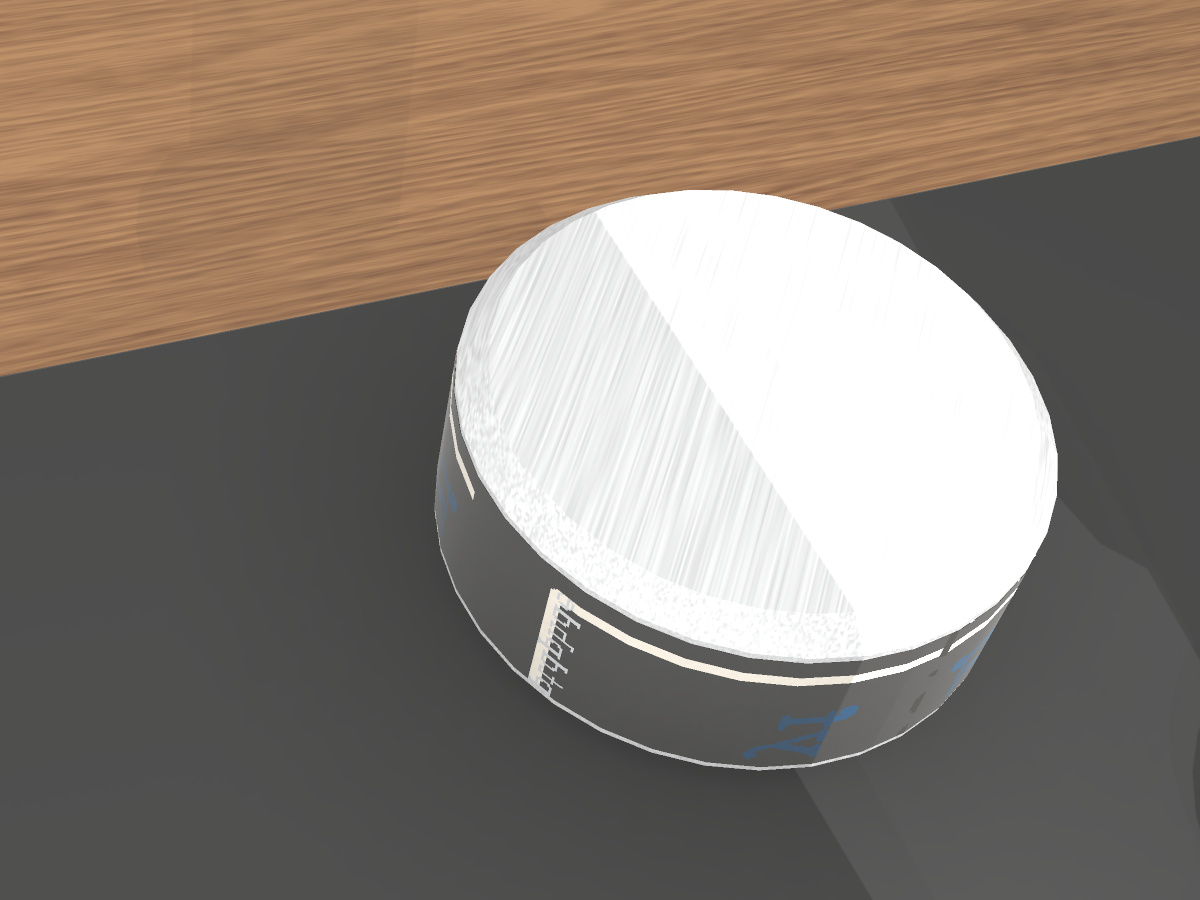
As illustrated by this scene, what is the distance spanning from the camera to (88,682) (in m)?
0.252

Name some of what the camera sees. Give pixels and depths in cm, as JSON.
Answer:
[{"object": "can", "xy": [738, 477], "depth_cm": 24.8}]

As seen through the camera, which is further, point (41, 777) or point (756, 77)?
point (756, 77)

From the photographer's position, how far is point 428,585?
0.890 ft

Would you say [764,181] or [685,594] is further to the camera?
[764,181]

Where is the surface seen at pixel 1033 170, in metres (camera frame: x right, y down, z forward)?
(0.081, -0.052, 0.356)

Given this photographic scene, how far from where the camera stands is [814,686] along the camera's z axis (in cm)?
24.1

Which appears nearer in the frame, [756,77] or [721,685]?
[721,685]

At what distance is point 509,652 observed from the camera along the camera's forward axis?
0.258 meters

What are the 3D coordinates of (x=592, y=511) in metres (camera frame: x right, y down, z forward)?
(-0.001, 0.008, 0.240)

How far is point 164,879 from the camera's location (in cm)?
23.6

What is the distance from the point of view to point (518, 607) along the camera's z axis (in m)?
0.250

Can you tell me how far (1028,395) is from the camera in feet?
0.875

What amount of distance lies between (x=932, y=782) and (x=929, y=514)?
0.041 m

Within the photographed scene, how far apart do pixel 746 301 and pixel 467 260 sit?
1.332 meters

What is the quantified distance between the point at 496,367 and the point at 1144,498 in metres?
0.116

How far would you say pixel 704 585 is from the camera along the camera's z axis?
0.772ft

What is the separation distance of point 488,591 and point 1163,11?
6.280ft
